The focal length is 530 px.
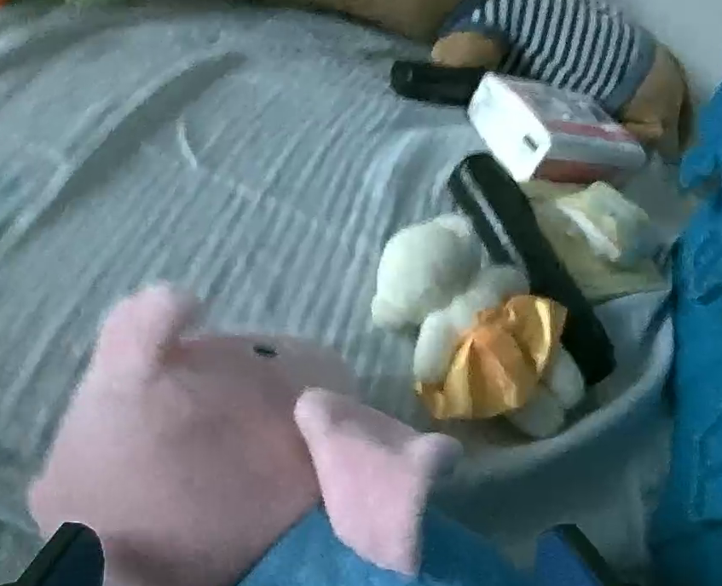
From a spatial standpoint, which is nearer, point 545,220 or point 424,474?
point 424,474

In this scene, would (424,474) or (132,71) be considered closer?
(424,474)

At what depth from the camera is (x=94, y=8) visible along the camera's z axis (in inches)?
14.25

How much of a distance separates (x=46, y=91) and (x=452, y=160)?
0.907 feet

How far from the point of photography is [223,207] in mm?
259

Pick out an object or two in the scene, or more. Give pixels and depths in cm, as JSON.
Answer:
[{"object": "striped shirt", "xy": [565, 39], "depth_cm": 37.7}, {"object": "white box", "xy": [545, 129], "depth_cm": 32.4}, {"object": "blue dress", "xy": [314, 559], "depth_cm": 9.8}]

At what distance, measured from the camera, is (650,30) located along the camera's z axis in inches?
17.72

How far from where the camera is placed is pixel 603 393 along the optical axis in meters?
0.247

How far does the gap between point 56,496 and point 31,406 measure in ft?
0.258

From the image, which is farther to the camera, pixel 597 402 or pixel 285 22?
pixel 285 22

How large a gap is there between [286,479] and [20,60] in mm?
371

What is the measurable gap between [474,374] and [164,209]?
16.7 centimetres

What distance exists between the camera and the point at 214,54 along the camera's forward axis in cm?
35.3

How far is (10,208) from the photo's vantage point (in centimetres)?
22.3

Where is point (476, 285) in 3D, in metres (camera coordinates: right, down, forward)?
(0.051, -0.004, 0.228)

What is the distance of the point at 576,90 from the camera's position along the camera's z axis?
1.331 feet

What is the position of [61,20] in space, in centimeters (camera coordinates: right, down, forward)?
(-24.0, -24.1, 34.5)

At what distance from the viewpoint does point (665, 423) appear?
25.3 centimetres
